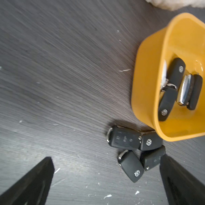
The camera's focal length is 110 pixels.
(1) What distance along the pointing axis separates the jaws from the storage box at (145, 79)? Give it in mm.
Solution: 93 millimetres along the approach axis.
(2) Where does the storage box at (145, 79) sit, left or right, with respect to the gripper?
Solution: Should be right.
